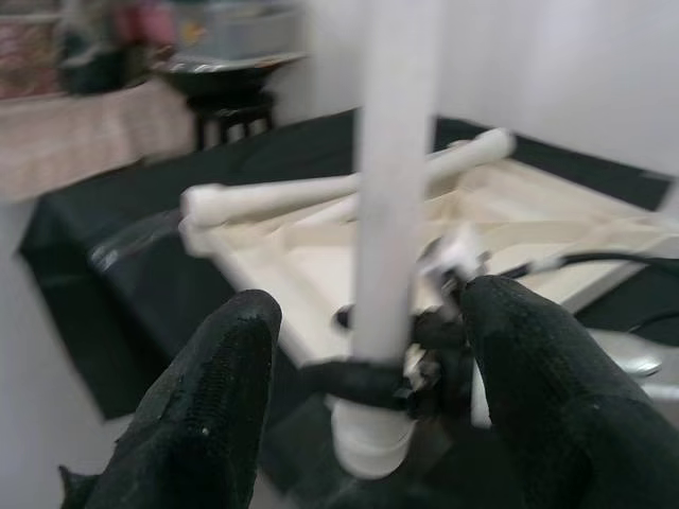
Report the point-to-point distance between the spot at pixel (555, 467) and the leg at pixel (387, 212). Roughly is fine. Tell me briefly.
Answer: About 0.17m.
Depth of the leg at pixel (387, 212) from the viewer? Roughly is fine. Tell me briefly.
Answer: 0.22m or so.
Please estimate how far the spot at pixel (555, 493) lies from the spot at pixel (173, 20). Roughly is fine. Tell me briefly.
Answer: Around 1.25m.
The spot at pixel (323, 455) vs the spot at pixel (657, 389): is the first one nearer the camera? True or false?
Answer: False.
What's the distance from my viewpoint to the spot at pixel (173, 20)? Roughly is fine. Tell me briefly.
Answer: 1.06m, roughly.
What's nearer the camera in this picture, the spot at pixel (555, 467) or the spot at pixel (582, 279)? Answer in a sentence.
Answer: That's the spot at pixel (555, 467).
